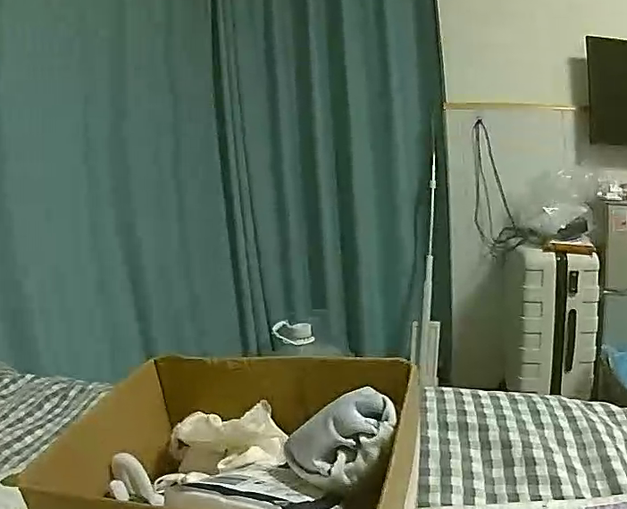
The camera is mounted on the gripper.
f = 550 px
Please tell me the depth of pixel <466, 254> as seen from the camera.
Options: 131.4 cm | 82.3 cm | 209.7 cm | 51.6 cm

209.7 cm

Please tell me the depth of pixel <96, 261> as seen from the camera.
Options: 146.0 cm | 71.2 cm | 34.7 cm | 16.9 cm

146.0 cm

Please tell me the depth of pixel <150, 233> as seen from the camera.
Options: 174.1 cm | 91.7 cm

174.1 cm

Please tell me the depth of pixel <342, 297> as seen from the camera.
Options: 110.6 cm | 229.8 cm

229.8 cm

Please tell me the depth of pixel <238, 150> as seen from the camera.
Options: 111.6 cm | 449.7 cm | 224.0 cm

224.0 cm

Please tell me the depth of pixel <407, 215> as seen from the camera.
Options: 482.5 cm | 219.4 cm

219.4 cm

